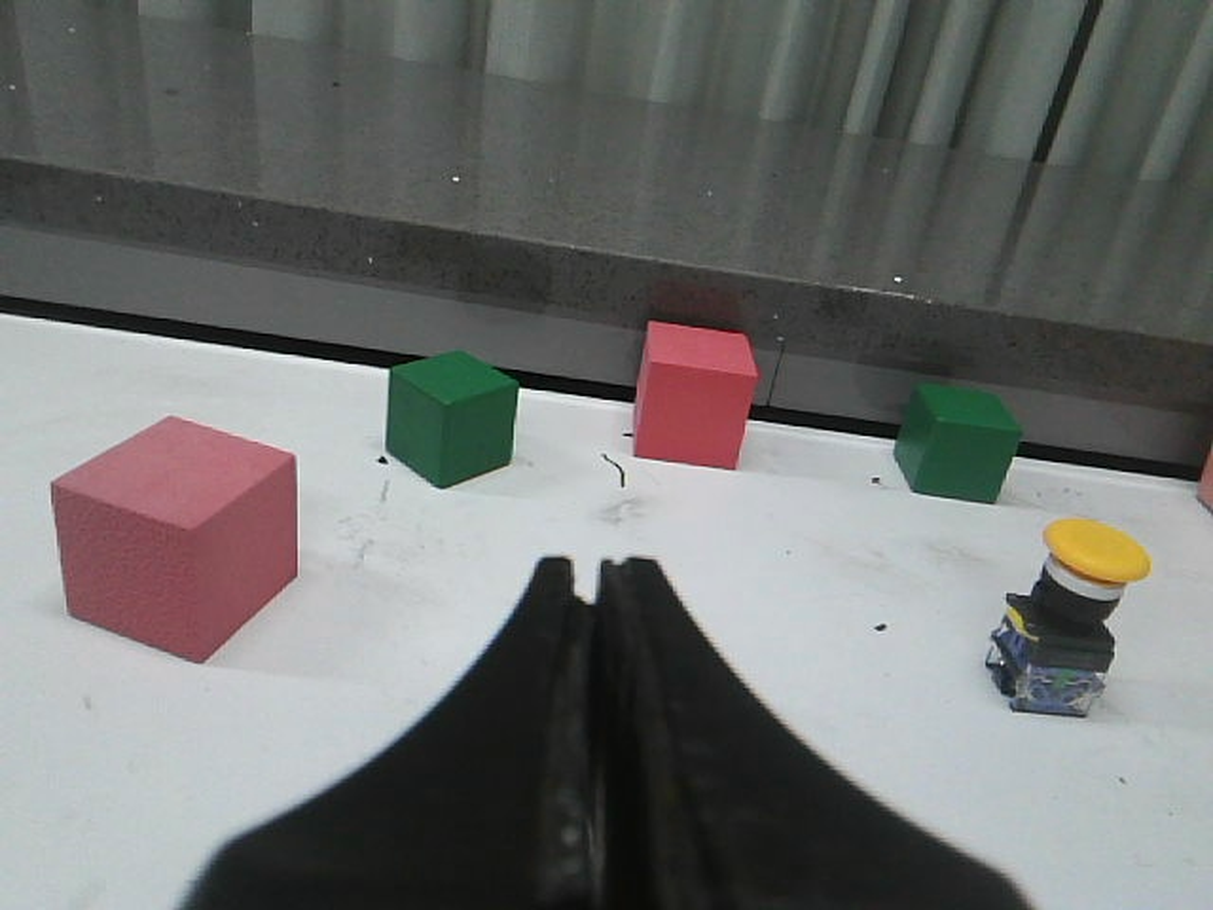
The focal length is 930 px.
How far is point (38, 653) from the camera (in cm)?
33.5
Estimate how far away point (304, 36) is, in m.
1.101
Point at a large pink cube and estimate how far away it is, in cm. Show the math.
Location: (179, 522)
Edge pixels: (52, 496), (296, 574)
Apparent size = sqrt((296 - 52)**2 + (574 - 496)**2) = 256 px
Actual size ~ 9.5 cm
Distance from the camera = focal length * actual size / apparent size = 930 * 9.5 / 256 = 34.5 cm
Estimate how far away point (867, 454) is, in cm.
57.2
